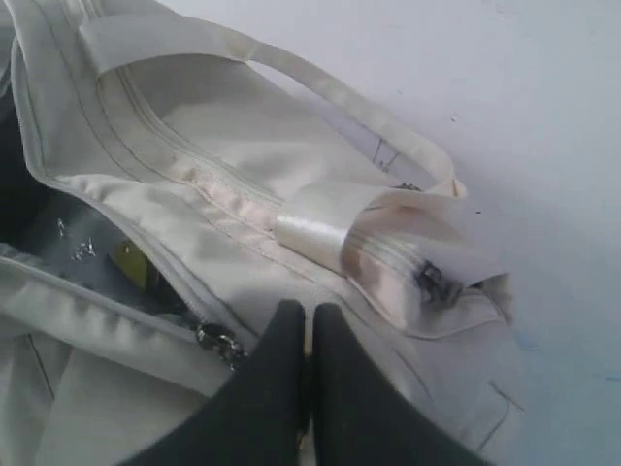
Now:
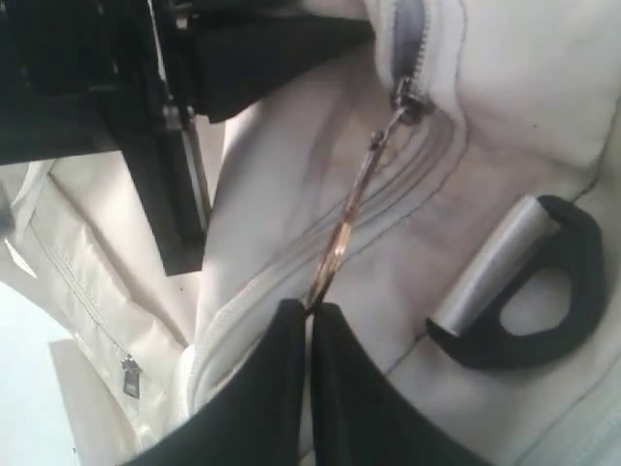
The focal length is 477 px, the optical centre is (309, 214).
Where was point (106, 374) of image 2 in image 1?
out of view
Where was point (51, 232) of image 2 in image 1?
out of view
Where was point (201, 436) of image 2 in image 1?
on the gripper
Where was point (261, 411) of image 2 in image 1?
on the gripper
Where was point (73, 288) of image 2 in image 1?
out of view
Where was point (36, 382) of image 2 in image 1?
out of view
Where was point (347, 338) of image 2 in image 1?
on the gripper
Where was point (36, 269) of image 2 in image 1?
out of view
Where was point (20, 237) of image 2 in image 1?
out of view
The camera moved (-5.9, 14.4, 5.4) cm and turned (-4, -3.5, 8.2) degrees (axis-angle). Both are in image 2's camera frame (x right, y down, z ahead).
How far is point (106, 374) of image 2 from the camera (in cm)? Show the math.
Match in image 1: out of view, so can't triangulate
Depth ≈ 33.3 cm
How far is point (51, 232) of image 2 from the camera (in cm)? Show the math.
Match in image 1: out of view, so can't triangulate
Depth ≈ 35.0 cm
